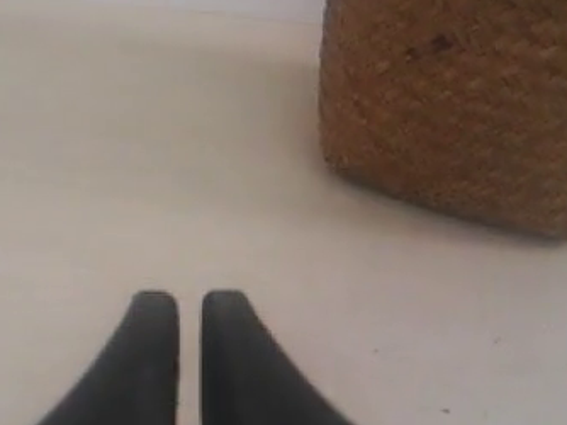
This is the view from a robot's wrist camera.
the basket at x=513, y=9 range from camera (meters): 0.391
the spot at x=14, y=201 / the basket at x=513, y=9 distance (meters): 0.264
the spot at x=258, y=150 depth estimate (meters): 0.510
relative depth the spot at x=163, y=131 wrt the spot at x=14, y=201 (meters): 0.081
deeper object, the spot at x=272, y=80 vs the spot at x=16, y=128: spot at x=272, y=80
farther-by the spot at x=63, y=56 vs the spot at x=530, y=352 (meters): 0.161
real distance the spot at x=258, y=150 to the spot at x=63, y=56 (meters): 0.166
